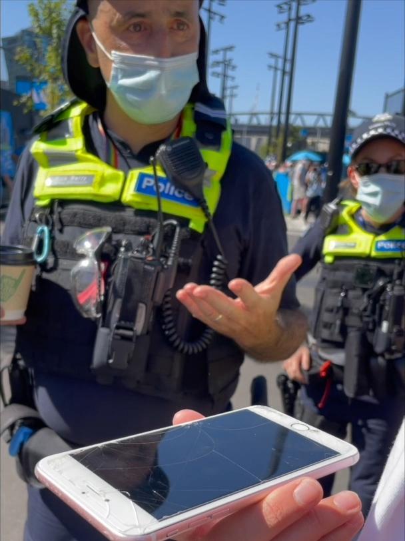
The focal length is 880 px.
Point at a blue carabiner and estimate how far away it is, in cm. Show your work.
Pixel: (45, 243)
Edge pixels: (40, 262), (43, 225)
Size in the image = √((43 - 40)² + (262 - 225)²) = 37 px
Actual size ≈ 6.1 cm
Distance from the camera = focal length × actual size / size in the image = 880 × 6.1 / 37 = 145.1 cm
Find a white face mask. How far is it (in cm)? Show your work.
Pixel: (151, 84)
Edge pixels: (110, 77), (191, 89)
Size in the image = √((191 - 110)² + (89 - 77)²) = 82 px
Actual size ≈ 13.9 cm
Distance from the camera = focal length × actual size / size in the image = 880 × 13.9 / 82 = 149.2 cm
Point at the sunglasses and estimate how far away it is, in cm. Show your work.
Pixel: (90, 273)
Edge pixels: (86, 317), (93, 229)
Size in the image = √((93 - 86)² + (317 - 229)²) = 88 px
Actual size ≈ 13.9 cm
Distance from the camera = focal length × actual size / size in the image = 880 × 13.9 / 88 = 139.0 cm
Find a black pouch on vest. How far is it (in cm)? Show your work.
Pixel: (356, 364)
Edge pixels: (355, 396), (356, 329)
Size in the image = √((356 - 355)² + (396 - 329)²) = 67 px
Actual size ≈ 15.0 cm
Distance from the camera = focal length × actual size / size in the image = 880 × 15.0 / 67 = 197.0 cm
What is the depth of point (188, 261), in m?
1.398
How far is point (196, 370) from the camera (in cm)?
142.7
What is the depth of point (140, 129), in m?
1.506
